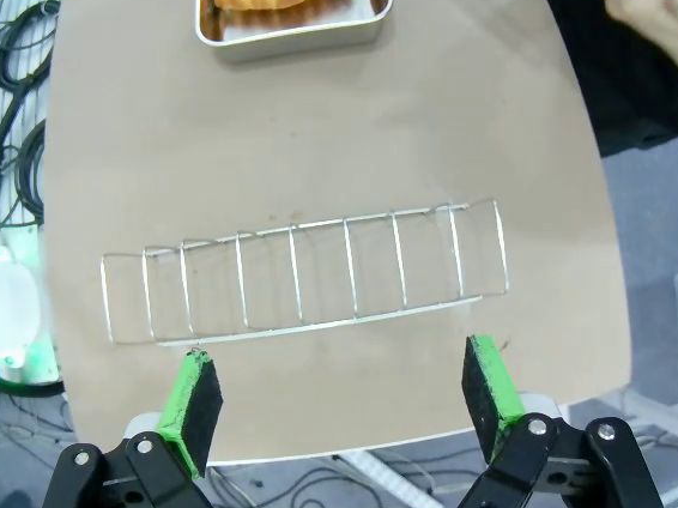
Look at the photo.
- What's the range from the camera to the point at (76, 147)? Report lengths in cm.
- It's about 41.3 centimetres away.
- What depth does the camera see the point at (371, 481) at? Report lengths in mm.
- About 1221 millimetres from the camera.
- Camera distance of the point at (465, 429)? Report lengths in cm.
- About 37.6 centimetres.
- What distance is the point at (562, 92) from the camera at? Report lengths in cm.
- That's 39.7 centimetres.
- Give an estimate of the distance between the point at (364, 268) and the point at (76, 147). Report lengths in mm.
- Approximately 341 millimetres.
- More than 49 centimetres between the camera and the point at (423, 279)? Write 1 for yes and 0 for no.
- 0
